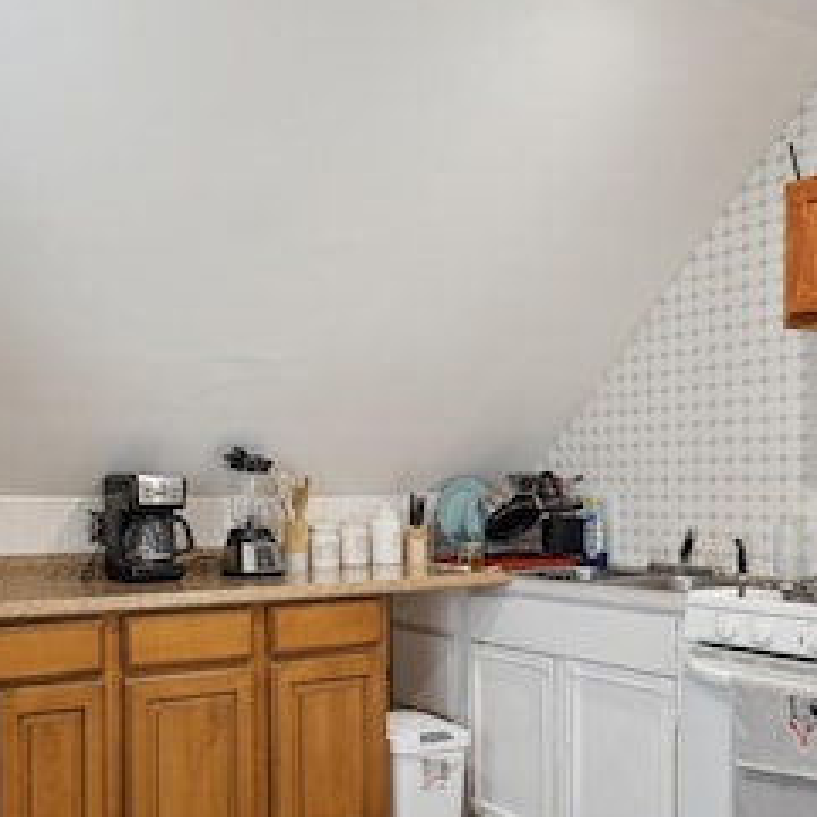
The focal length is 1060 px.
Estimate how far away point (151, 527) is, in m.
3.121
